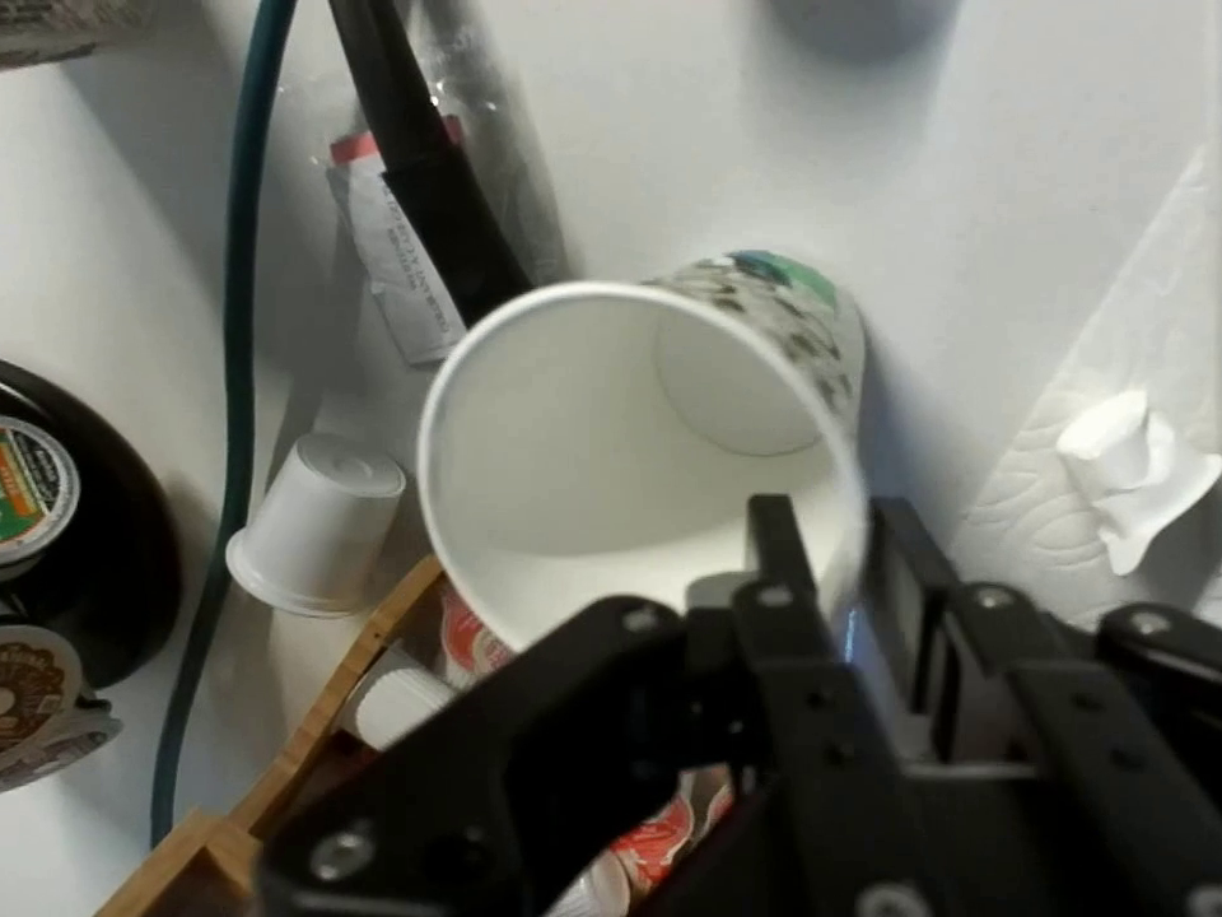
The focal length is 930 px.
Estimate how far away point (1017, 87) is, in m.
0.233
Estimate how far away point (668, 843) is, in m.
0.310
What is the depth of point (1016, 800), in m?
0.092
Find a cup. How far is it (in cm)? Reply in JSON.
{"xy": [302, 552], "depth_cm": 29.6}
